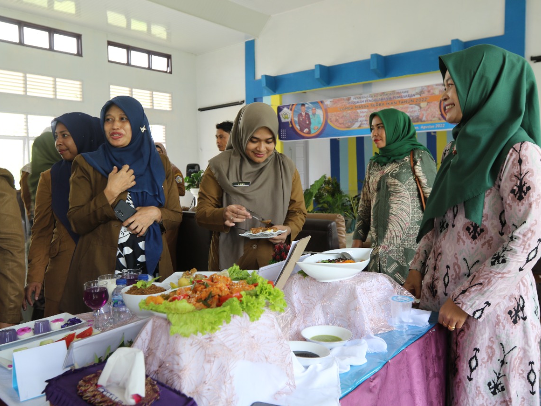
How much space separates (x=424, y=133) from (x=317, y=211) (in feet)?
6.29

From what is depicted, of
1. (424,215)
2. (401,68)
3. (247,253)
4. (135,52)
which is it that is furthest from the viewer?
(135,52)

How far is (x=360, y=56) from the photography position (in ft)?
21.8

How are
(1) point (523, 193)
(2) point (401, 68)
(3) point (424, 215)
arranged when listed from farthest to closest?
(2) point (401, 68), (3) point (424, 215), (1) point (523, 193)

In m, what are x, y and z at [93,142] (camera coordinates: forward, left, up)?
(2.39, 0.99, 0.34)

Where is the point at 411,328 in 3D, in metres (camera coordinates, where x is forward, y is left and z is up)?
(1.39, -0.45, -0.40)

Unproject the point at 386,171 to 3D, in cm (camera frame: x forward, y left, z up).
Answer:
(256, -68, 18)

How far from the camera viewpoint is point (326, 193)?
693 cm

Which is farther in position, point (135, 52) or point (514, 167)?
point (135, 52)

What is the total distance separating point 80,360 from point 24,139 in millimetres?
7817

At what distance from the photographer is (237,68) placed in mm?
9074

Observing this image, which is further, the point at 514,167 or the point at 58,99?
the point at 58,99

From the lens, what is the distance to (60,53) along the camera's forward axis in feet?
25.8

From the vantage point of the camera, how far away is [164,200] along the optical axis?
213 cm

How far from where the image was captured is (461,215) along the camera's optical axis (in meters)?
1.43

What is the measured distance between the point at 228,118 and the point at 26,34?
13.1ft

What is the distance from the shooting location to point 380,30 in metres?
6.43

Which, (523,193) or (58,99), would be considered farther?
(58,99)

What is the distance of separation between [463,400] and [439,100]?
16.9 ft

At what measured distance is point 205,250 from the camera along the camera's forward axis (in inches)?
140

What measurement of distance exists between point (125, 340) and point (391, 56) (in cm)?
608

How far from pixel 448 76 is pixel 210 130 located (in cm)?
880

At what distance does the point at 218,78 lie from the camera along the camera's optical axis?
378 inches
